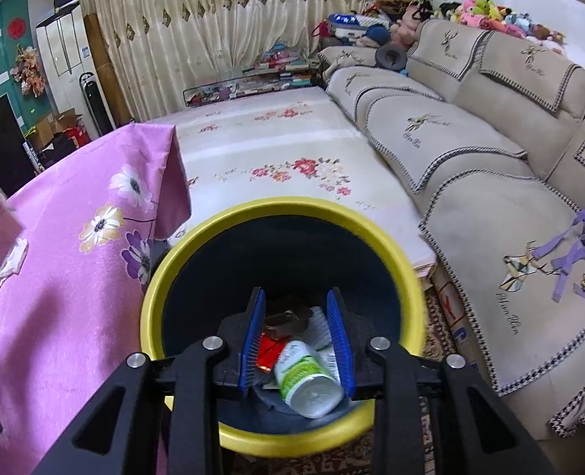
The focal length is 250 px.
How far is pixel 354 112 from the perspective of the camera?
1.279 metres

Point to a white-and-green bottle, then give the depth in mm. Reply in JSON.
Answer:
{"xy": [305, 379], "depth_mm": 207}

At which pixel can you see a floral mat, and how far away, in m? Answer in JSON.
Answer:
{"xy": [276, 148], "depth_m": 1.284}

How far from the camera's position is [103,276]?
6.55 inches

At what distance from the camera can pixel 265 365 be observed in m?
0.270

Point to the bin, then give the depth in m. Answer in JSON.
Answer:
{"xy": [199, 236], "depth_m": 0.243}

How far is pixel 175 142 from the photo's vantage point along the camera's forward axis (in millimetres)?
378

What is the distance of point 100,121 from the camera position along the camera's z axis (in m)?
1.702

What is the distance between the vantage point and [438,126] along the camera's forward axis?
75.6 centimetres

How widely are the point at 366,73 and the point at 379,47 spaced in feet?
1.596

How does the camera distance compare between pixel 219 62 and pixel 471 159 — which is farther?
pixel 219 62

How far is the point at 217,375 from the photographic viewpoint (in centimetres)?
6.5

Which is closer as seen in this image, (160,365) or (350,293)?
(160,365)

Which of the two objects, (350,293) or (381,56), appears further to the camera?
(381,56)

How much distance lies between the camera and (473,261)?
0.533 metres

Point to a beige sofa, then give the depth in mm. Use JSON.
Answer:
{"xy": [483, 194], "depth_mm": 545}

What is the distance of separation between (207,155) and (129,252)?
1.258 m

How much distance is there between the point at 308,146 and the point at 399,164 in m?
0.530

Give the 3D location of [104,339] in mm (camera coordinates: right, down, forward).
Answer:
(-133, 72, 133)

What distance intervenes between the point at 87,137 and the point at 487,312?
2.962 meters

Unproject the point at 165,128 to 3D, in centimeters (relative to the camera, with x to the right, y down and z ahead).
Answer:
(-20.8, -17.7, 35.1)

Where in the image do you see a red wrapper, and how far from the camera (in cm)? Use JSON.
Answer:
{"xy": [270, 353], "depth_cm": 28.2}
